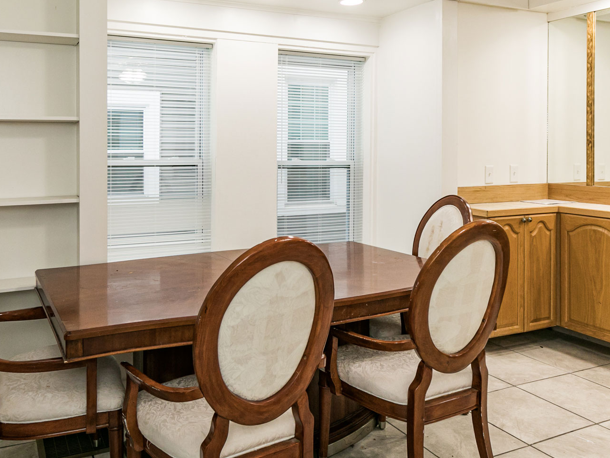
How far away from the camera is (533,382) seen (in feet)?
11.2

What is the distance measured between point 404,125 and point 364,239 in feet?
2.97

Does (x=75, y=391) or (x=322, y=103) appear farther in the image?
(x=322, y=103)

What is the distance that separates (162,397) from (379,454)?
1.28 m

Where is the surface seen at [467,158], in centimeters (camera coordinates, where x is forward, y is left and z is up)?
(391, -108, 49)

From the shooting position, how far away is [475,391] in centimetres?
218

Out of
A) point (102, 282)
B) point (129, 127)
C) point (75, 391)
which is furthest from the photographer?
point (129, 127)

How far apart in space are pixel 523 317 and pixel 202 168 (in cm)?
232

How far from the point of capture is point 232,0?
11.2ft

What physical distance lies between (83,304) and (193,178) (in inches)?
71.4

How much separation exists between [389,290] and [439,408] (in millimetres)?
440

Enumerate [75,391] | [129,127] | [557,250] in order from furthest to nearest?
[557,250]
[129,127]
[75,391]

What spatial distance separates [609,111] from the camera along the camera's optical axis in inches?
157

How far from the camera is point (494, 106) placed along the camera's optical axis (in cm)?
400

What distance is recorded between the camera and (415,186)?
3.87 metres

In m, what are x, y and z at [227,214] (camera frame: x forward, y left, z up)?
(3.58, 0.53, 0.10)

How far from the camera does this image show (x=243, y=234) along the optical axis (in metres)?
3.66

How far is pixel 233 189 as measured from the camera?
3586 millimetres

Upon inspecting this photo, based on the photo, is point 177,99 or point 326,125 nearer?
point 177,99

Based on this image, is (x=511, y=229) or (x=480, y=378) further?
(x=511, y=229)

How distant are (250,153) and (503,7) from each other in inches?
79.7

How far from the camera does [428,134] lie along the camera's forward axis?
374 centimetres

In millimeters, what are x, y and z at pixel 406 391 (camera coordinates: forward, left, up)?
(2004, -331, -553)
